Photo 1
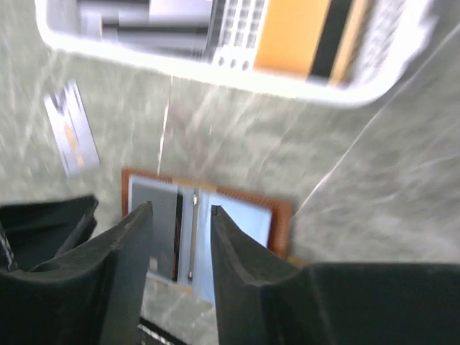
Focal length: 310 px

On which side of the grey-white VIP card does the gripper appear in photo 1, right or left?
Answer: right
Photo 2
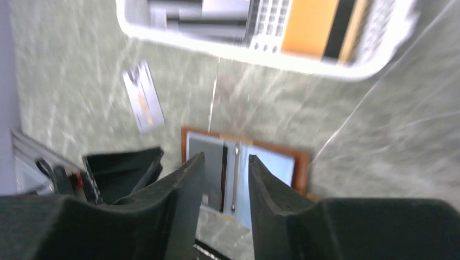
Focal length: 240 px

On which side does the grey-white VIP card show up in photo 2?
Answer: left
